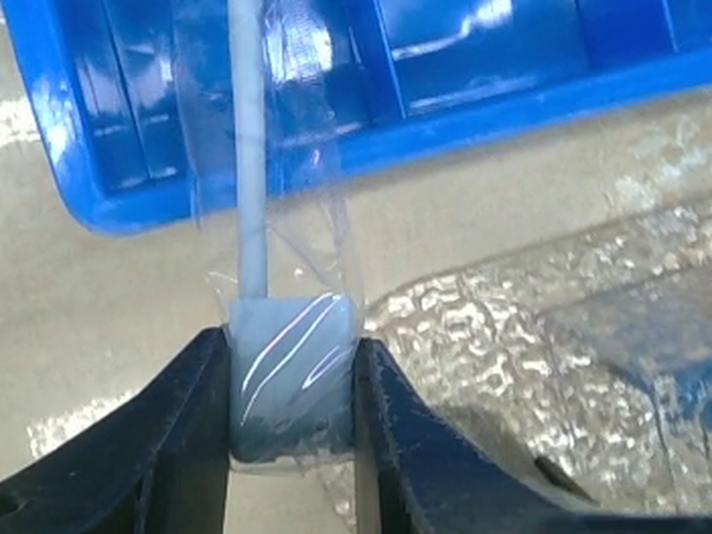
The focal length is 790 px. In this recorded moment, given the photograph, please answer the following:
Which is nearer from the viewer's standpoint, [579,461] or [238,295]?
[238,295]

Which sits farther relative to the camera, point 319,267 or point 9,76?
point 9,76

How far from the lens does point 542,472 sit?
0.881 feet

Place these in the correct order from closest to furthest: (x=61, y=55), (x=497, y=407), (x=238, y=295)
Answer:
(x=238, y=295), (x=61, y=55), (x=497, y=407)

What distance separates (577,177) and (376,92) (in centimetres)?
9.0

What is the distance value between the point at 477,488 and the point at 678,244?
0.827 feet

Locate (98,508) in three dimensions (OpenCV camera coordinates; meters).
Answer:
(-0.022, 0.021, 0.070)

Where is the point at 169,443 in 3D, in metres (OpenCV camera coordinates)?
(-0.021, 0.020, 0.089)

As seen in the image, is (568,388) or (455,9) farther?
(568,388)

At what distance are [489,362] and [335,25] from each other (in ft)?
0.443

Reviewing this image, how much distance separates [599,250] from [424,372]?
0.080 meters

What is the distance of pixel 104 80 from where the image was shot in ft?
0.858

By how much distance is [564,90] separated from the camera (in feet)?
0.655

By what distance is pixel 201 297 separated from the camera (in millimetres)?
283

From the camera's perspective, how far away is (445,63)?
0.277 metres

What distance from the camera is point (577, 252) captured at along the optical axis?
297 millimetres

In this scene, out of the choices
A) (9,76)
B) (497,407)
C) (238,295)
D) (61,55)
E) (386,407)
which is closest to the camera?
(386,407)

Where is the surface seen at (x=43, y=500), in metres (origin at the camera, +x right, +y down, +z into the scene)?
(-0.028, 0.021, 0.072)

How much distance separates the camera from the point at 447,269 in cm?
29.3

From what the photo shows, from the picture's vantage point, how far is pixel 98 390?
28.4 cm

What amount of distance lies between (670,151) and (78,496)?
273 mm

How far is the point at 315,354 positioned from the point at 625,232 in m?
0.198

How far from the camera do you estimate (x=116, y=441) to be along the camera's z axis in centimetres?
9.0
